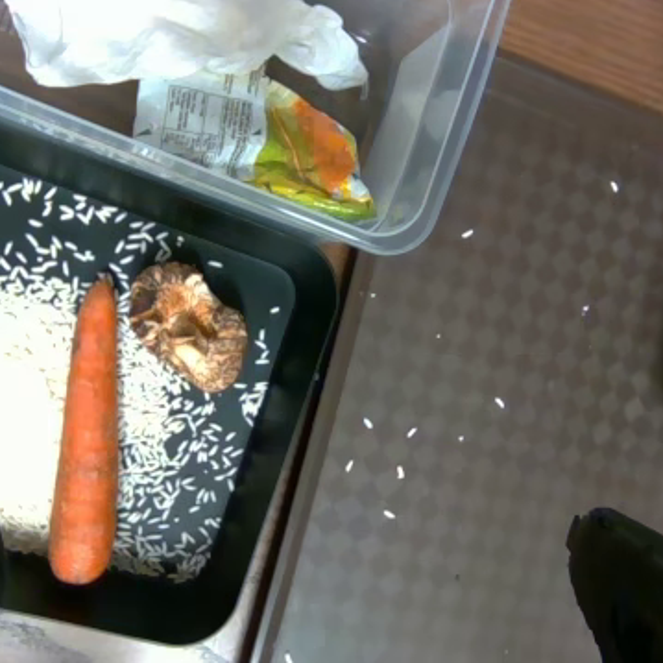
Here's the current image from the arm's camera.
If you cut the photo in half but wanted to keep the carrot, which half would you throw away, right or left? Right
If a marble started at the carrot and rolled straight toward the left edge of the photo, would it cross the photo's centre line? No
